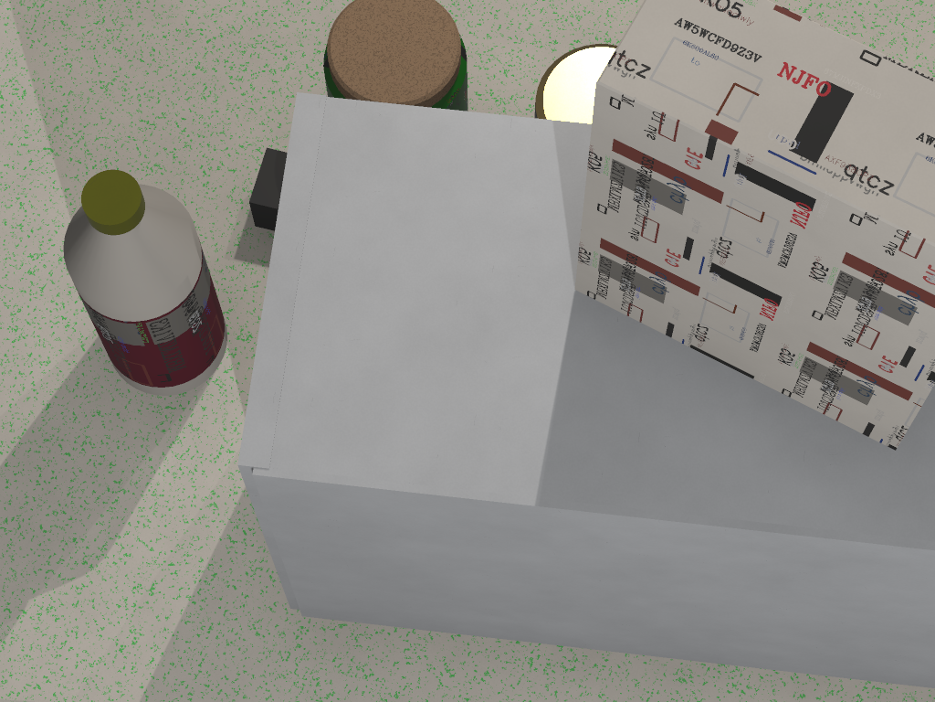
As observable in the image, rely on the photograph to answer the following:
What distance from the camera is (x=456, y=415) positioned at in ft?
3.20

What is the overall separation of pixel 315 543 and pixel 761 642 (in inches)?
9.88

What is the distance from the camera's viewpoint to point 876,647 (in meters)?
1.14

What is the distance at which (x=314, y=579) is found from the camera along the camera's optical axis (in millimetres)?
1141

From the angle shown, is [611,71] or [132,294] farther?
[132,294]

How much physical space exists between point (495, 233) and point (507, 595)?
214 mm

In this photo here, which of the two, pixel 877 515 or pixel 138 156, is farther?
pixel 138 156

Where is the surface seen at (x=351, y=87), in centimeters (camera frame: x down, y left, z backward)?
(-14.5, 6.4, -121.5)

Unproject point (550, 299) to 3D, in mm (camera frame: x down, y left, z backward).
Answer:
(-23, -37, -995)

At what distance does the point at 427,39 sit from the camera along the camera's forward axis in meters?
1.22

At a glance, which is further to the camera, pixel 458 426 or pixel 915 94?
pixel 458 426

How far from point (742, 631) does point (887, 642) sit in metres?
0.07

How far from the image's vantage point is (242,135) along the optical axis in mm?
1329

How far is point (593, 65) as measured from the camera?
1220 mm

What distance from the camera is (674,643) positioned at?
3.886ft

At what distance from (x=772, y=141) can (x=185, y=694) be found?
0.56m

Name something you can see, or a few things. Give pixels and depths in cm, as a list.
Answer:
- bottle (145, 284): 113.1 cm

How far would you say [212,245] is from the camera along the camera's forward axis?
1.30m
